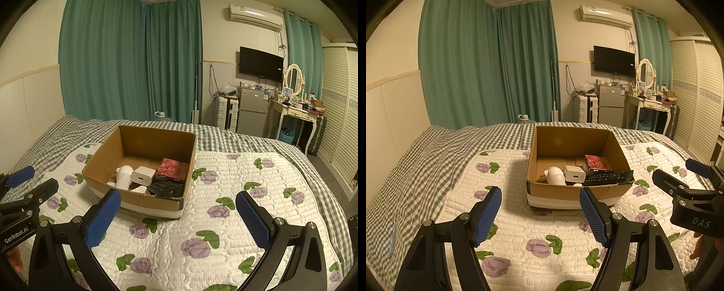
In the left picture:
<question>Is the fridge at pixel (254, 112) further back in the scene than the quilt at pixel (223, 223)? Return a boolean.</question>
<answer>True</answer>
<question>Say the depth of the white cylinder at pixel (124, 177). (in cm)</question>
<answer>31.2</answer>
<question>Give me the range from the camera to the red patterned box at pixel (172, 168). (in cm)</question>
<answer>33.3</answer>
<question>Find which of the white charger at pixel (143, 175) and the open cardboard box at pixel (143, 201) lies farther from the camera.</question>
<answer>white charger</answer>
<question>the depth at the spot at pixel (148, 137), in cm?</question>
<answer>37.4</answer>
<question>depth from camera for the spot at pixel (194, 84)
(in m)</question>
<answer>2.026</answer>
